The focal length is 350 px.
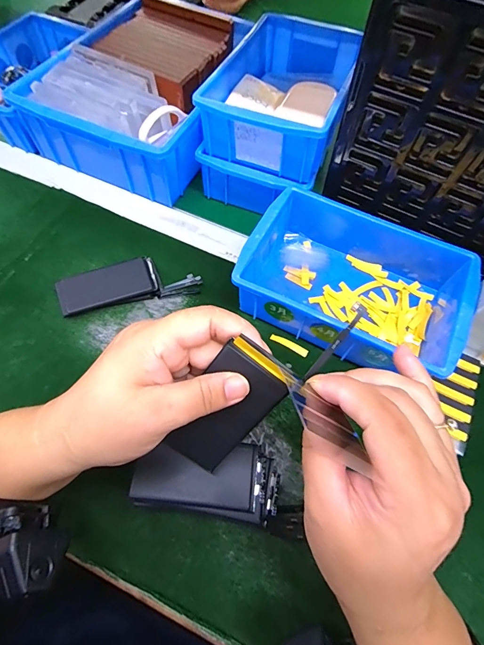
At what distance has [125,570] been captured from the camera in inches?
10.09

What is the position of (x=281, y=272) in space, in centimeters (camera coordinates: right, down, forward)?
(4.2, -5.4, 37.7)

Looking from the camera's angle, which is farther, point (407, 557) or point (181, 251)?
point (181, 251)

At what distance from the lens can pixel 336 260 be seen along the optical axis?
15.19 inches

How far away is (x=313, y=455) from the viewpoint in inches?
6.55

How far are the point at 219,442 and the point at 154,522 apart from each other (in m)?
0.111

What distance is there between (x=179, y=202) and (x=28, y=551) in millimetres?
379

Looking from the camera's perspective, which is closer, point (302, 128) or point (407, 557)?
point (407, 557)

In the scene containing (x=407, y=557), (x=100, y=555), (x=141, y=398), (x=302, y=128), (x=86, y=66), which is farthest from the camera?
(x=86, y=66)

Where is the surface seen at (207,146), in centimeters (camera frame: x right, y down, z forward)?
(-3.7, -18.8, 37.3)

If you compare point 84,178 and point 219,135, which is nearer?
point 219,135

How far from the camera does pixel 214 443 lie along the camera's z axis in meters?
0.216

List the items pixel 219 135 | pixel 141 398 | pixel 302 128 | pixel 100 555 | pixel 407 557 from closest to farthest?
pixel 407 557 → pixel 141 398 → pixel 100 555 → pixel 302 128 → pixel 219 135

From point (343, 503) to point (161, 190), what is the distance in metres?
0.370

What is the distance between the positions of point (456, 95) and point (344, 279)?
0.577 ft

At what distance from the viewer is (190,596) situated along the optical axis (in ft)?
0.823

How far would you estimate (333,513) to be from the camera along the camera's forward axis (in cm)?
15.5

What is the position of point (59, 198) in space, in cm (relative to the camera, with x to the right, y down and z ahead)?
(-21.8, -14.8, 41.7)

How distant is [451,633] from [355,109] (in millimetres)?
336

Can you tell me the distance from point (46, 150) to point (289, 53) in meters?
0.328

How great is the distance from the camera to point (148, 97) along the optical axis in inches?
16.06

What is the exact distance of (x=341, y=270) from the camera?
378 millimetres

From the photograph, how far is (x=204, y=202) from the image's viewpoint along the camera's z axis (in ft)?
1.484
